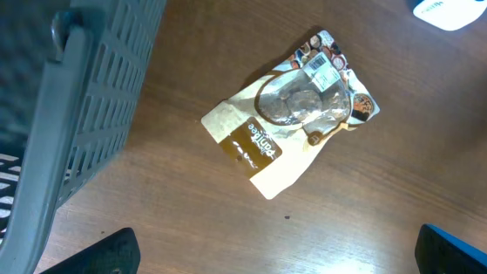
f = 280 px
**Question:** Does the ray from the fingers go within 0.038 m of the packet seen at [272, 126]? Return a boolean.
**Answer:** False

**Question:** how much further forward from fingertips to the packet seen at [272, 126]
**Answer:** ~0.305 m

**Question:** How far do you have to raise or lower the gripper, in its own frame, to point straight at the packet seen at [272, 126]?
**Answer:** Down 0.088 m

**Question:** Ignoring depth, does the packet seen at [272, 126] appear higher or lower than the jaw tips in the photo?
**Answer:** Higher

